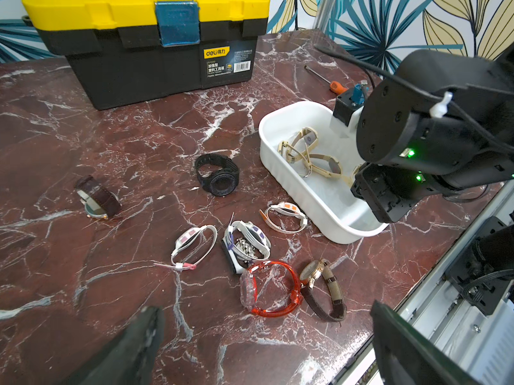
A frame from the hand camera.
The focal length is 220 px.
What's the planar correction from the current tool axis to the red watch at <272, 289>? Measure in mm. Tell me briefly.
Shift 8 millimeters to the right and 151 millimeters down.
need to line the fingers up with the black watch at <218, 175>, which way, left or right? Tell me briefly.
The black watch at <218, 175> lies to the gripper's left.
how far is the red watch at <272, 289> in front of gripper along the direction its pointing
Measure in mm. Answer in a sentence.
The forward offset of the red watch at <272, 289> from the gripper's fingertips along the tool axis is 139 millimeters.
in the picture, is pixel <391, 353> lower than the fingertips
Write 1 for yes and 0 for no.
1.
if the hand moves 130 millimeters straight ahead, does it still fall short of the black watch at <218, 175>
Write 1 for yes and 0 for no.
1
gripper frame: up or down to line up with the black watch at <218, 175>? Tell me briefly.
It's down in the gripper's frame.
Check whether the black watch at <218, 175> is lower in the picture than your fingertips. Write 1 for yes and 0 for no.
0.
